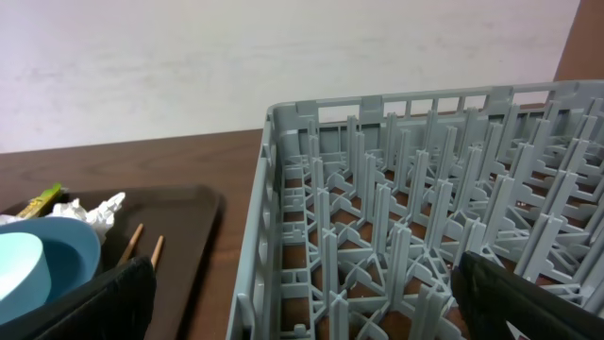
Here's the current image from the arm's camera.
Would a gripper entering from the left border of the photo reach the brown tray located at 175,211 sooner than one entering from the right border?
yes
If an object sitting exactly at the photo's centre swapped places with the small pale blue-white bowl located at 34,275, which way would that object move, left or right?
left
